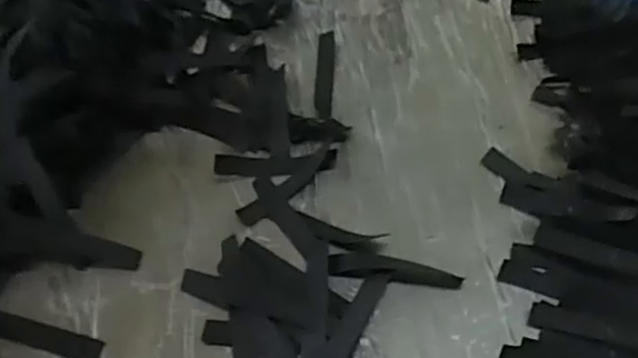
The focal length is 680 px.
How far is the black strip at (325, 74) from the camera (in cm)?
55.0
